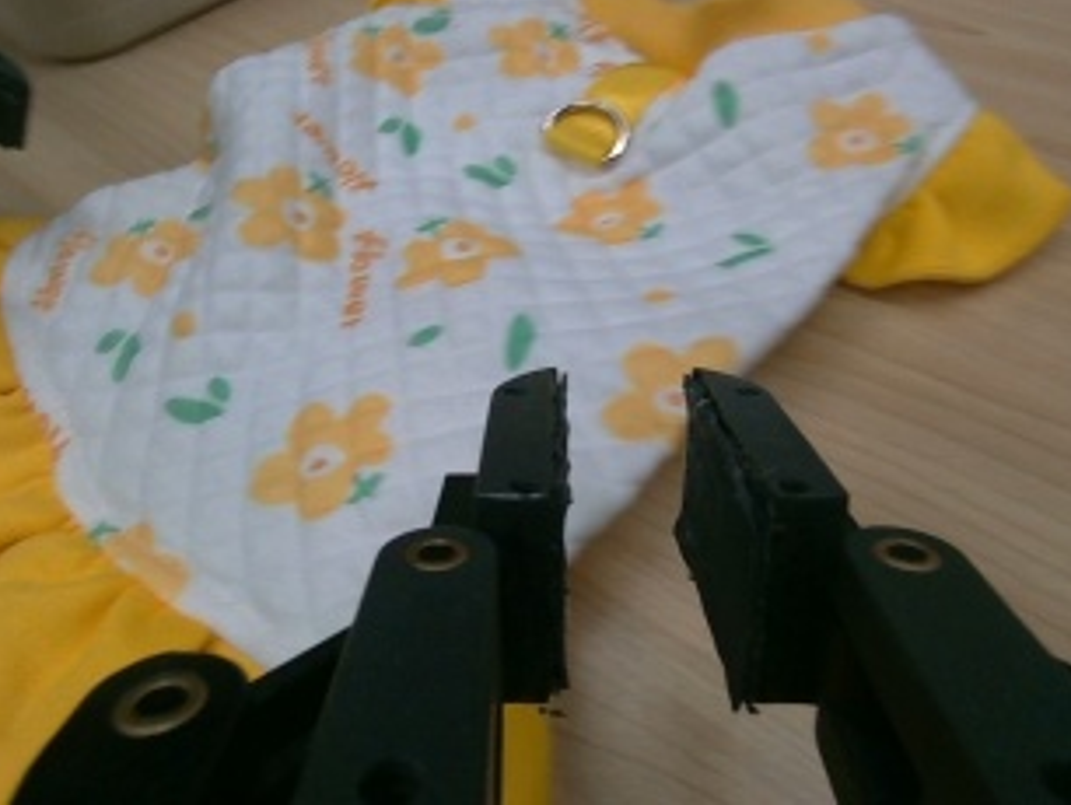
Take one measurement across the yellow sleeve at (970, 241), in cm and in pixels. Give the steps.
Real span: about 2.8 cm
Endpoints: (916, 194), (1002, 270)
Apparent span = sqrt((1002 - 916)^2 + (270 - 194)^2) = 115 px
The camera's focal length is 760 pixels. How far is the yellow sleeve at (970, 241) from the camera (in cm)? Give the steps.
Distance = focal length * real span / apparent span = 760 * 2.8 / 115 = 18.5 cm
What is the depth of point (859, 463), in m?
0.160
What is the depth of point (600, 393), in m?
0.152
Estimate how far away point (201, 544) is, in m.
0.152
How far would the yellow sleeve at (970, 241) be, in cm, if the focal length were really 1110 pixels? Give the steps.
Distance = focal length * real span / apparent span = 1110 * 2.8 / 115 = 27.0 cm
